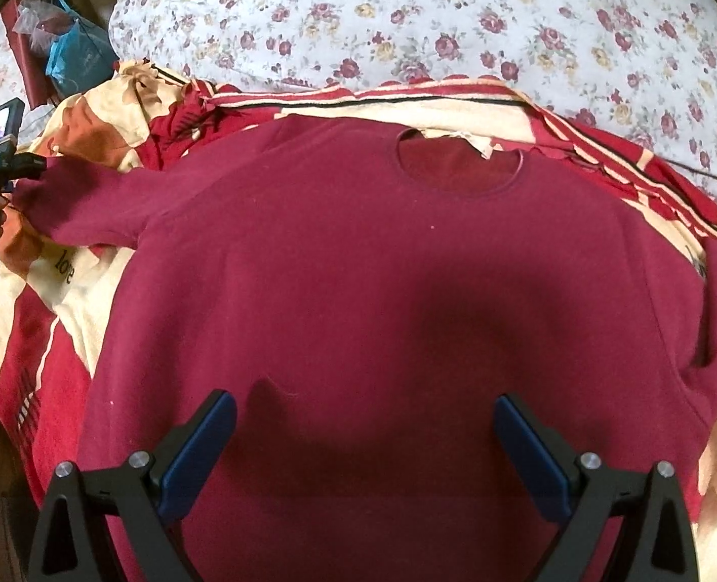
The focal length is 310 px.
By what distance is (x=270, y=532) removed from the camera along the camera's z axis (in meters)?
0.090

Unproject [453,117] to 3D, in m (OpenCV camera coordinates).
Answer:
(0.092, -0.170, 0.258)

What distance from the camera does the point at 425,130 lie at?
0.266 metres

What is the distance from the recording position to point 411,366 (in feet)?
0.411

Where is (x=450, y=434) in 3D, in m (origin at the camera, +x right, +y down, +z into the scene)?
(0.036, 0.056, 0.108)

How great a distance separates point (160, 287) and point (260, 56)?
1.121ft

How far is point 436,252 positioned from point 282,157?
0.489 ft

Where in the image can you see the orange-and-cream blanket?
(73, 293)

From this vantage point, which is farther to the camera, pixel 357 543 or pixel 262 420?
pixel 262 420

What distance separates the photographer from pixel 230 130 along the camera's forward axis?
325 millimetres

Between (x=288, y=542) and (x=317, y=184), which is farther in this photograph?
(x=317, y=184)

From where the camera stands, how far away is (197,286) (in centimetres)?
15.5

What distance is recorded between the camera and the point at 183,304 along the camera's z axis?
5.84 inches

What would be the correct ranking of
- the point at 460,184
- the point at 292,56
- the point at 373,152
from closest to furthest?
the point at 460,184, the point at 373,152, the point at 292,56

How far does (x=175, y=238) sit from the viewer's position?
0.583ft

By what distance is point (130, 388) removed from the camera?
4.61 inches

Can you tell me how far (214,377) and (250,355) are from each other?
0.068 feet

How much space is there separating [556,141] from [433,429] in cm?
27.9
